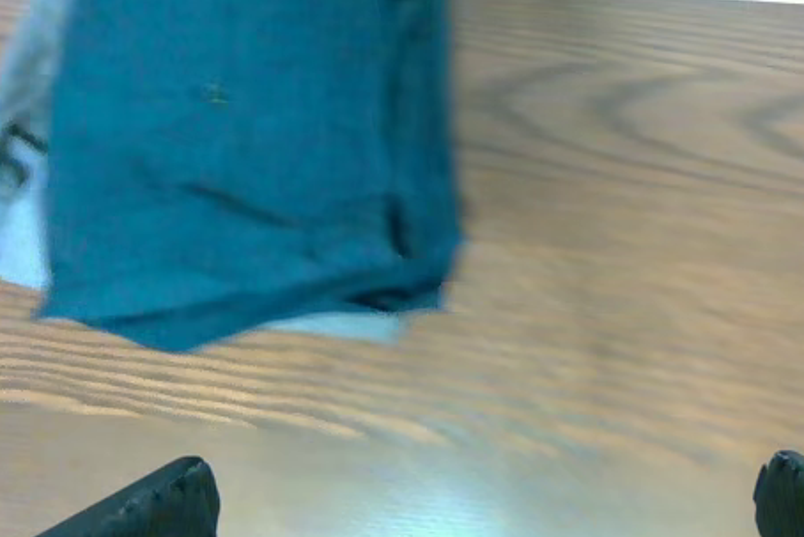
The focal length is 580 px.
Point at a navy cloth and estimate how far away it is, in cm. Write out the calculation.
Position in the image: (254, 181)
Edges: (50, 155), (452, 155)
Size in the image = 452 - 50 = 402 px
Actual size ~ 26.2 cm
Depth = focal length * actual size / size in the image = 580 * 26.2 / 402 = 37.8 cm
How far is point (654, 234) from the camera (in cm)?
41.6
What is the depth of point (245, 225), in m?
0.367
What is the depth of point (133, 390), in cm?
40.1
